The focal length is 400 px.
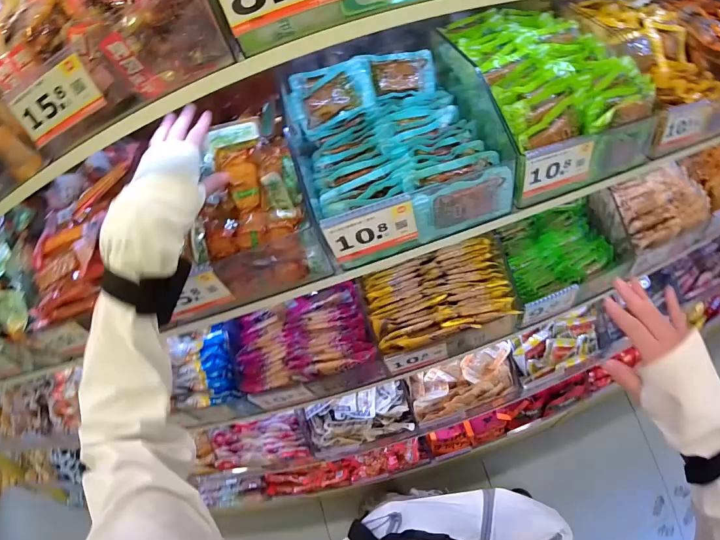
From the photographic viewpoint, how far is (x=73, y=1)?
0.21 metres

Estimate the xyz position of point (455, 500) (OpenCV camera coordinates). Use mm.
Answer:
(135, 341, 509)

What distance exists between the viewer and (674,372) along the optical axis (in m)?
0.24

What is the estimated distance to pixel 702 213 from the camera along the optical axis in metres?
0.52

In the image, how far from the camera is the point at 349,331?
0.56m

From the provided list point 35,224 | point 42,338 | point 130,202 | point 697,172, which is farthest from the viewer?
point 697,172

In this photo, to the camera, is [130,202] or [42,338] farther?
[42,338]

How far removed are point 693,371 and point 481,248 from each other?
15.47 inches

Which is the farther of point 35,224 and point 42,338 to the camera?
point 35,224

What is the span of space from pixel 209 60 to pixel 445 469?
54.06 inches

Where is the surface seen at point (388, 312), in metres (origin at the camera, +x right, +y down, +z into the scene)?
(0.040, 0.061, 0.573)

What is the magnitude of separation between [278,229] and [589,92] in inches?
14.27

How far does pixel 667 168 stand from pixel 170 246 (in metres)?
0.80

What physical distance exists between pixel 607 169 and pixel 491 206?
17.2 centimetres

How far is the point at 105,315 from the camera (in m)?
0.28

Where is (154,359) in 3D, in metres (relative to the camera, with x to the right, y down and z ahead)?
(-0.177, 0.080, 0.312)

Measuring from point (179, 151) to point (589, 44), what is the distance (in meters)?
0.50

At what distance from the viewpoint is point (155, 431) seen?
290 mm

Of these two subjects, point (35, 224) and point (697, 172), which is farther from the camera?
point (697, 172)

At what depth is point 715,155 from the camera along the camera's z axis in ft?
1.83

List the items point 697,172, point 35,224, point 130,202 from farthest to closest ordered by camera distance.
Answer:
point 697,172
point 35,224
point 130,202

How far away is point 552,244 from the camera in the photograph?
62.6 cm

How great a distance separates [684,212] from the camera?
515 millimetres
